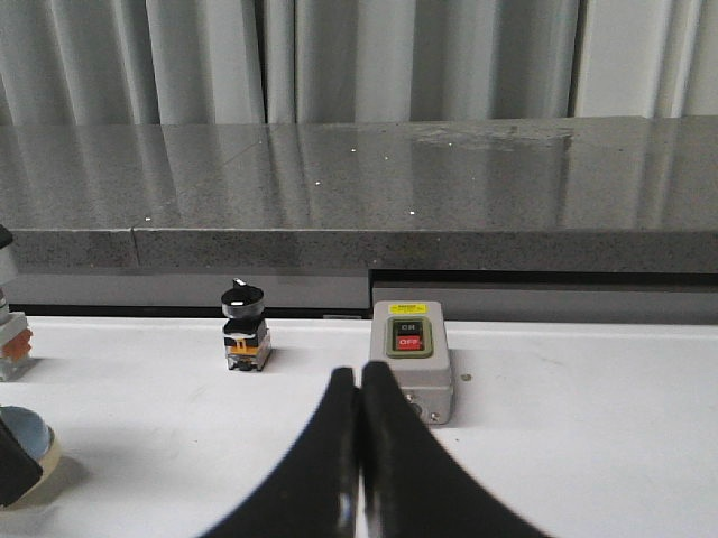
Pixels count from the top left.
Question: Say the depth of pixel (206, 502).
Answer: Looks like 342 millimetres.

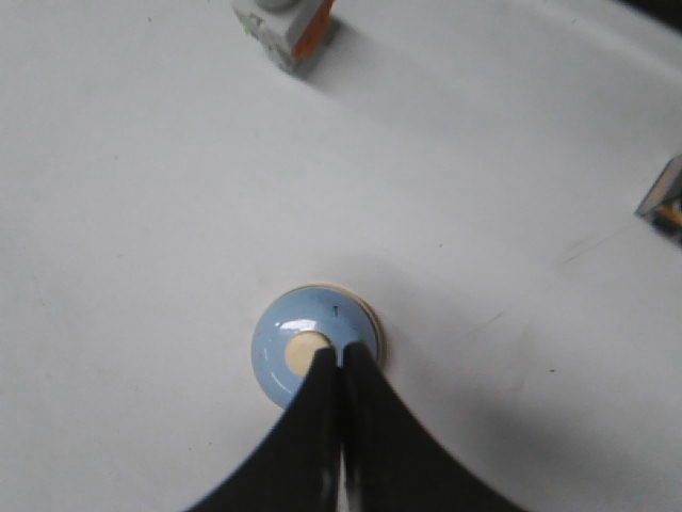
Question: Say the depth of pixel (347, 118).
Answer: Looks like 277 millimetres.

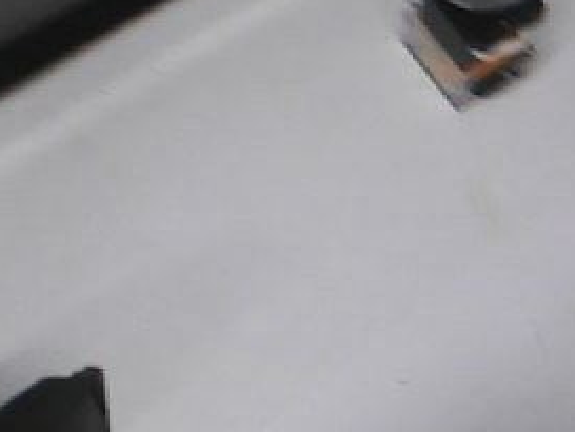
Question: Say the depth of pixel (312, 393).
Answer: Looks like 301 millimetres.

